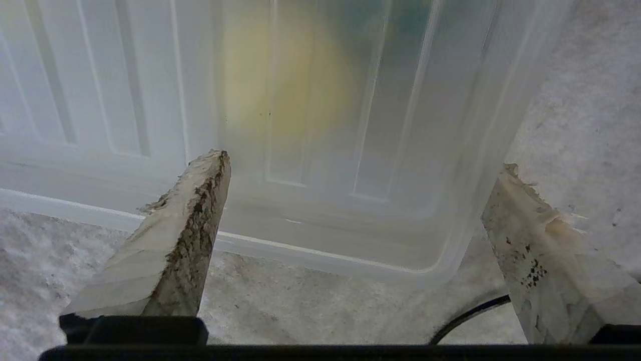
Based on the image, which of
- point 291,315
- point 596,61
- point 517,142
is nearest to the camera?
point 596,61

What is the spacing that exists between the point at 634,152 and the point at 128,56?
284 millimetres

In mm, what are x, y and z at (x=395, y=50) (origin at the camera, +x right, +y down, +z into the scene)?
(38, -67, 162)

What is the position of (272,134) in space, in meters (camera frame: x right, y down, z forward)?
(-0.027, -0.028, 0.186)

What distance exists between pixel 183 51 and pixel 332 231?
13.5 cm

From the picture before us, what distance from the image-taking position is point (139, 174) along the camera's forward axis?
0.704ft

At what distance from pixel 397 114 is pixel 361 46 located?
1.55 inches

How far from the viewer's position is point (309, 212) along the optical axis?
0.21 meters

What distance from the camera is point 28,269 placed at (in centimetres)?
32.1

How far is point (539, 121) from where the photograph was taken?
17.3cm

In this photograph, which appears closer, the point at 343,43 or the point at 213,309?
the point at 343,43

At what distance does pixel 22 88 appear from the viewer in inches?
7.73

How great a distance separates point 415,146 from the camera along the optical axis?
0.18 meters

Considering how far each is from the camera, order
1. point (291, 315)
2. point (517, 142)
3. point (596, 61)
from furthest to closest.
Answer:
point (291, 315) → point (517, 142) → point (596, 61)

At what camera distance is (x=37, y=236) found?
29.0 centimetres

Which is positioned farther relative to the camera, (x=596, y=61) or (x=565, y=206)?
(x=565, y=206)

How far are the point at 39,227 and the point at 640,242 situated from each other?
46.0 cm

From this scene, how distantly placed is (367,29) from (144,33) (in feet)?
0.38

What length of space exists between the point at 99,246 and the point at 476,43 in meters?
0.33

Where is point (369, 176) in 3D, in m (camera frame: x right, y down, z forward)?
(0.029, -0.003, 0.191)

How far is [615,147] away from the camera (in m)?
0.17

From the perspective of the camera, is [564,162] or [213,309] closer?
[564,162]

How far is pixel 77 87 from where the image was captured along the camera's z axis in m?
0.19
